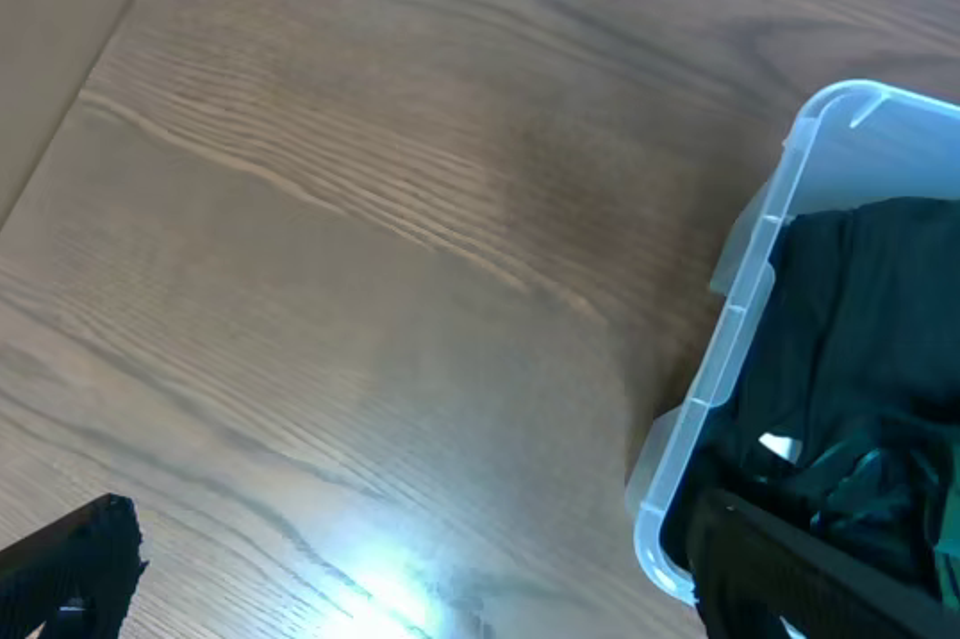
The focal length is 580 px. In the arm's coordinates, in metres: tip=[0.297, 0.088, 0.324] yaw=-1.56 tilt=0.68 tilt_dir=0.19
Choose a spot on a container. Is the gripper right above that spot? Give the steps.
Container: pixel (878, 138)
Spot straight below the gripper: (461, 461)
Gap right in the image ≈ 0.238 m
Gap up in the image ≈ 0.181 m
Image right, in the arm's axes = (cos(yaw), sin(yaw)) = (cos(-1.56), sin(-1.56)) = (0.011, -1.000)
Image up, in the arm's axes = (-sin(yaw), cos(yaw)) = (1.000, 0.011)
Move = gap right × image right + gap up × image up = 0.238 × (0.011, -1.000) + 0.181 × (1.000, 0.011) = (0.184, -0.236) m
New position = tip + move = (0.297, 0.088) + (0.184, -0.236) = (0.481, -0.148) m
Distance to move = √(0.184² + (-0.236)²) = 0.299 m
Lined up (within 0.02 m)? 0.299 ≥ 0.02, so no
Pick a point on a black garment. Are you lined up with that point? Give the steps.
Black garment: pixel (853, 373)
Spot straight below the gripper: (461, 461)
Gap right in the image ≈ 0.208 m
Gap up in the image ≈ 0.050 m
Image right, in the arm's axes = (cos(yaw), sin(yaw)) = (cos(-1.56), sin(-1.56)) = (0.011, -1.000)
Image up, in the arm's axes = (-sin(yaw), cos(yaw)) = (1.000, 0.011)
Move = gap right × image right + gap up × image up = 0.208 × (0.011, -1.000) + 0.050 × (1.000, 0.011) = (0.052, -0.207) m
New position = tip + move = (0.297, 0.088) + (0.052, -0.207) = (0.349, -0.119) m
Distance to move = √(0.052² + (-0.207)²) = 0.213 m
Lined up (within 0.02 m)? 0.213 ≥ 0.02, so no
